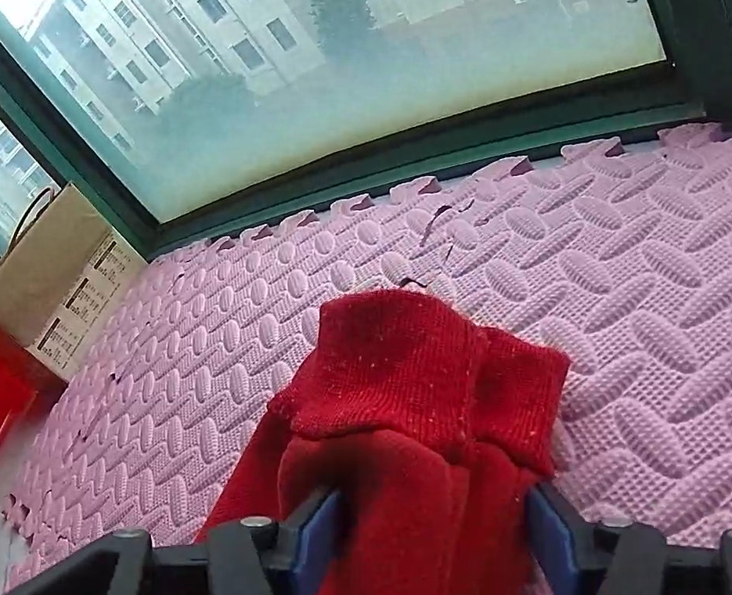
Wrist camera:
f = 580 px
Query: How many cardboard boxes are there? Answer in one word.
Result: One
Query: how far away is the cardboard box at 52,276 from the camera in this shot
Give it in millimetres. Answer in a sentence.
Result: The camera is separated from the cardboard box at 52,276 by 536mm.
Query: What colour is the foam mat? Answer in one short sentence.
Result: The foam mat is pinkish purple.
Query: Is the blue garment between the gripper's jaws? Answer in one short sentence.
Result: The garment between the gripper's jaws is red, not blue.
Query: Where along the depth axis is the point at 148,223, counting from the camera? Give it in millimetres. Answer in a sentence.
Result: In camera coordinates, the point at 148,223 has a depth of 633mm.
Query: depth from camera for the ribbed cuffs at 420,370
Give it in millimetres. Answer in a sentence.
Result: The depth at the ribbed cuffs at 420,370 is 138mm.
